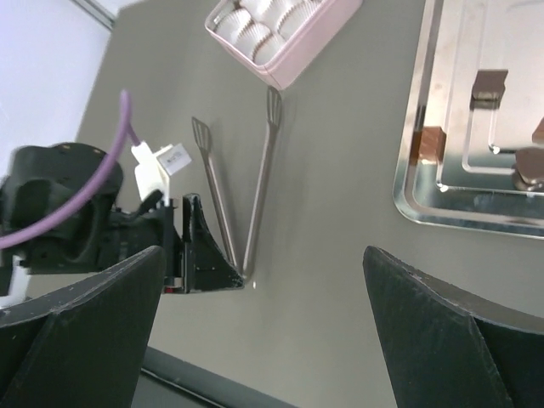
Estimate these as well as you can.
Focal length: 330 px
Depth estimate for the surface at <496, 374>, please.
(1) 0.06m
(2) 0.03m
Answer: 1
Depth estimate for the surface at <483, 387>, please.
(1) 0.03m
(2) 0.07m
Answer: 2
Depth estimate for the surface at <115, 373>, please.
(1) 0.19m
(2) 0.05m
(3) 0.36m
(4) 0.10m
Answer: 4
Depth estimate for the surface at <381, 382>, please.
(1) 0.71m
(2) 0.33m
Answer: 2
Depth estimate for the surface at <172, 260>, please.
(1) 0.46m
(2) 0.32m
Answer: 2
